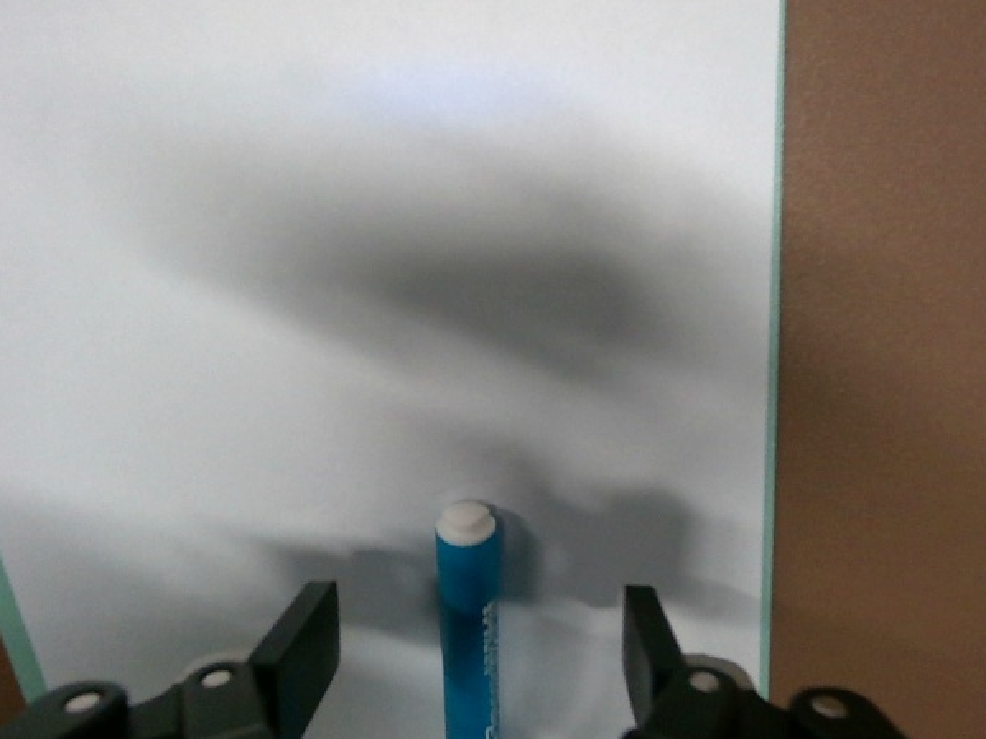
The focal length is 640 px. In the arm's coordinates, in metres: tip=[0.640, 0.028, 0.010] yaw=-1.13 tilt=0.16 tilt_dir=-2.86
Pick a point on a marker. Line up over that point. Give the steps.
Marker: pixel (466, 642)
Where the gripper would land: (485, 613)
Offset right in the picture ≈ -0.005 m
Offset up in the picture ≈ -0.008 m
Picture right, in the arm's axes = (cos(yaw), sin(yaw)) = (cos(-1.13), sin(-1.13)) = (0.427, -0.904)
Picture up, in the arm's axes = (-sin(yaw), cos(yaw)) = (0.904, 0.427)
Move = offset right · picture right + offset up · picture up = -0.005 · (0.427, -0.904) + (-0.008) · (0.904, 0.427) = (-0.009, 0.001) m
Goal = tip + move = (0.640, 0.028) + (-0.009, 0.001) = (0.631, 0.029) m
Length of the move = √((-0.009)² + 0.001²) = 0.009 m
Lined up before the move (within 0.02 m)? 0.009 < 0.02, so yes
